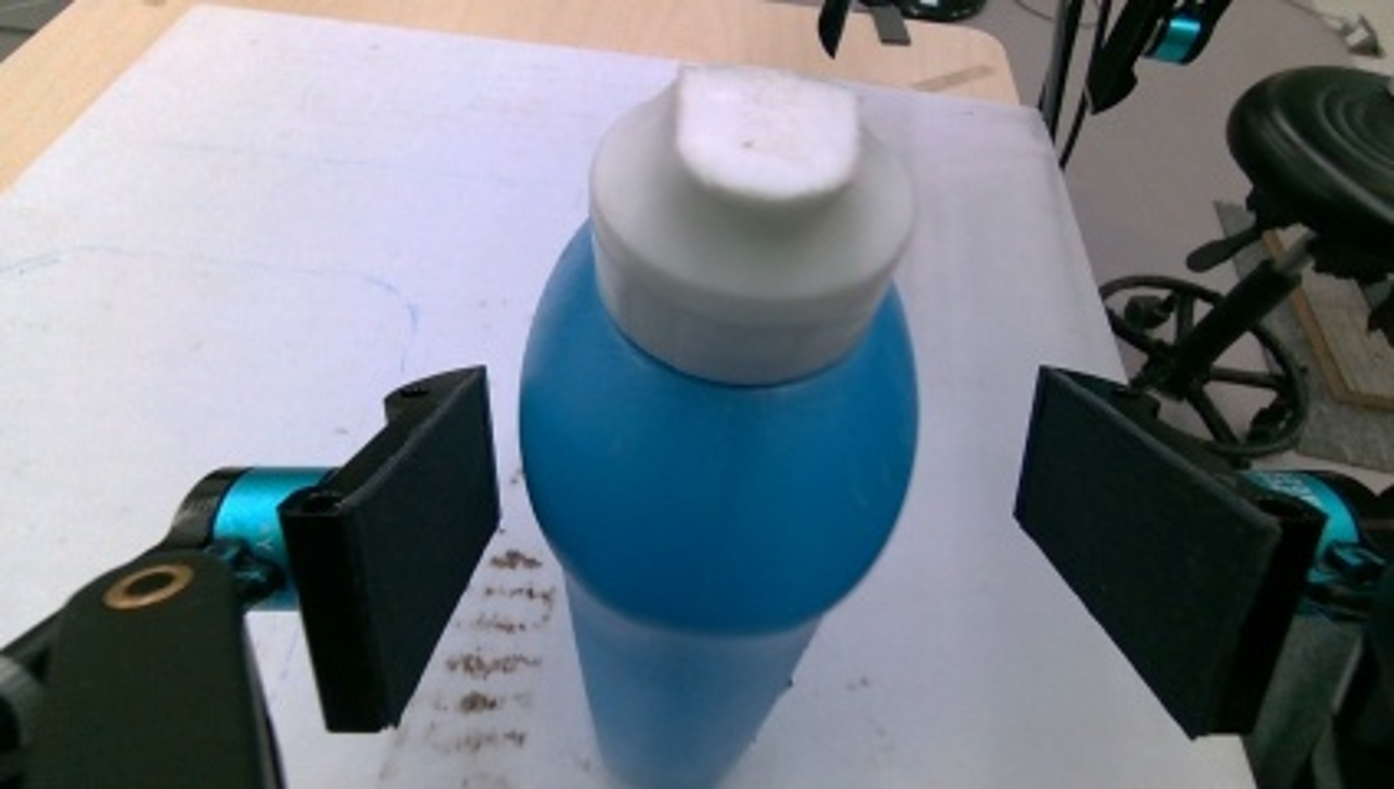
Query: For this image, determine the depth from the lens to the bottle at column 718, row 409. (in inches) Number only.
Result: 2.9
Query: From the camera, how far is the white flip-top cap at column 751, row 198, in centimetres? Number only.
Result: 5.6
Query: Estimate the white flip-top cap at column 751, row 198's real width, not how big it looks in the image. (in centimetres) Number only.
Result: 3.0
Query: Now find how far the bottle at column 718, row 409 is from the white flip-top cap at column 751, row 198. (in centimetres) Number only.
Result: 2.5
